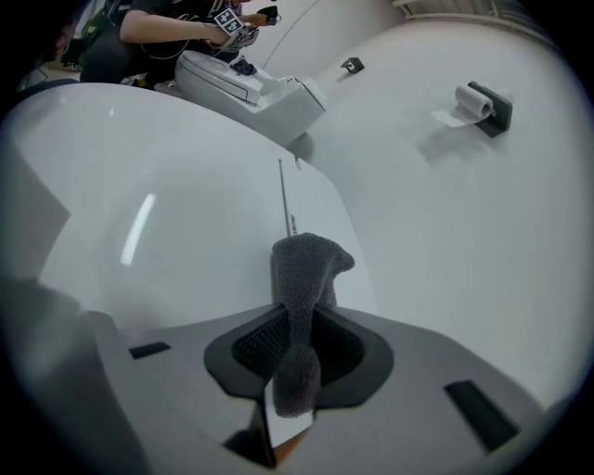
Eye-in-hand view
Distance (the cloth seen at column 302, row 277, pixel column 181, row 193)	12.5 cm.
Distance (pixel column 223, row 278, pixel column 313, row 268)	7.0 cm.
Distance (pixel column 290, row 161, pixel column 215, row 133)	13.3 cm.
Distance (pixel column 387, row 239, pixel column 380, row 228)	4.0 cm.
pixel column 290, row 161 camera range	24.1 cm.
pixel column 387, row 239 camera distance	34.4 cm.
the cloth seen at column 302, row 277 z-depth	10.4 cm.
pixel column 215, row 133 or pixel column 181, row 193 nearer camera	Pixel column 181, row 193.
